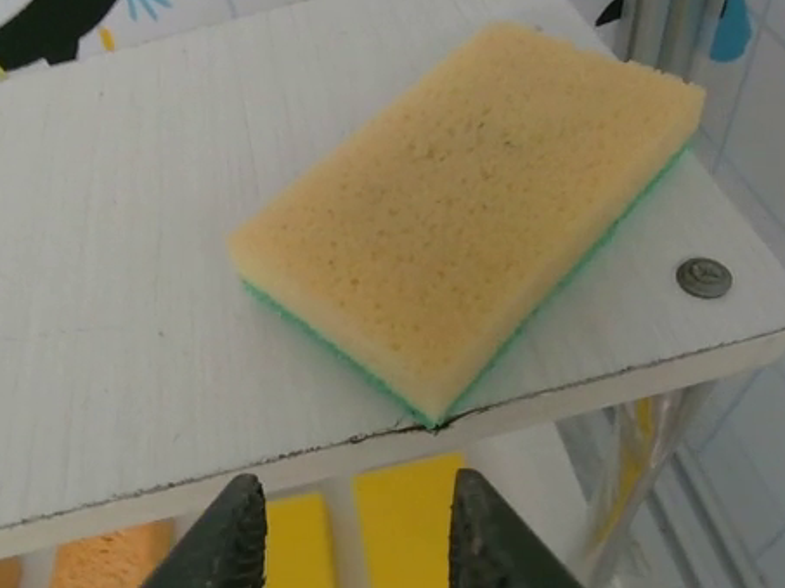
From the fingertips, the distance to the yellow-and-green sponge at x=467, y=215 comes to 3in.
